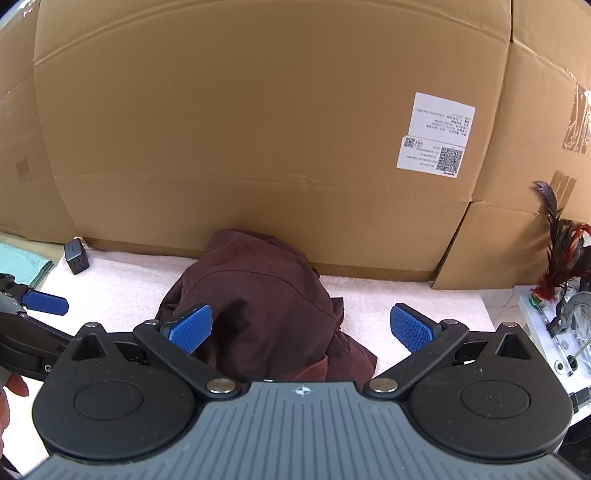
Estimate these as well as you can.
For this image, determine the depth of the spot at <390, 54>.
~20.7 centimeters
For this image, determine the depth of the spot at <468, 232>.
~34.3 centimeters
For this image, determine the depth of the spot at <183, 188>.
~32.8 centimeters
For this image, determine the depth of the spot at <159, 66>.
~22.2 centimeters
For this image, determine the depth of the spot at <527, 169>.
~26.7 centimeters
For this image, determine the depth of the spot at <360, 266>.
~40.6 centimeters
